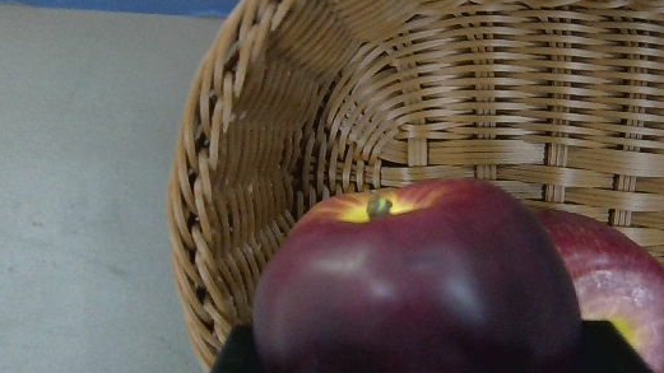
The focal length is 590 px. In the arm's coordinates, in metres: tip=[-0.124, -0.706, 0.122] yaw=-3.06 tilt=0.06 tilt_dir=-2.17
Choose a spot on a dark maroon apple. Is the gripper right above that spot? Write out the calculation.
Dark maroon apple: pixel (417, 322)
Going straight down, the gripper lands at: (419, 347)
Gap right in the picture ≈ -0.004 m
Gap up in the picture ≈ 0.018 m
Picture right, in the arm's axes = (cos(yaw), sin(yaw)) = (cos(-3.06), sin(-3.06)) = (-0.997, -0.082)
Picture up, in the arm's axes = (-sin(yaw), cos(yaw)) = (0.082, -0.997)
Move = gap right × picture right + gap up × picture up = -0.004 × (-0.997, -0.082) + 0.018 × (0.082, -0.997) = (0.005, -0.018) m
Goal = tip + move = (-0.124, -0.706) + (0.005, -0.018) = (-0.119, -0.724) m
Length of the move = √(0.005² + (-0.018)²) = 0.019 m
Lined up (within 0.02 m)? 0.019 < 0.02, so yes
